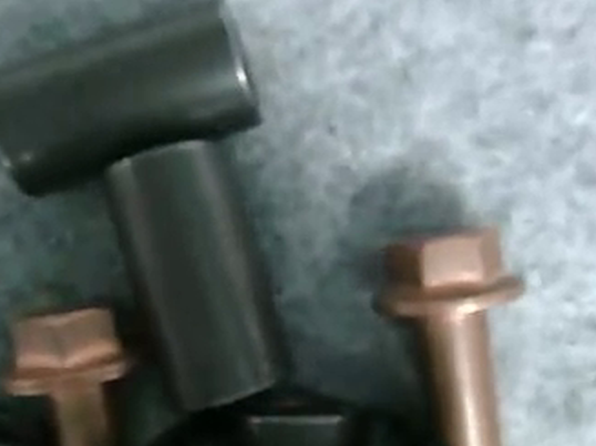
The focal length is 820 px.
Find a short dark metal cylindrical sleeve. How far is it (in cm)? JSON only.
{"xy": [159, 81], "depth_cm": 10.4}
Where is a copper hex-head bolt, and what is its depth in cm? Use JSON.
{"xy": [447, 279], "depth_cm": 10.6}
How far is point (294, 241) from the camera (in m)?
0.12
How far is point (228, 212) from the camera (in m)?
0.11
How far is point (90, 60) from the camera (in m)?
0.10
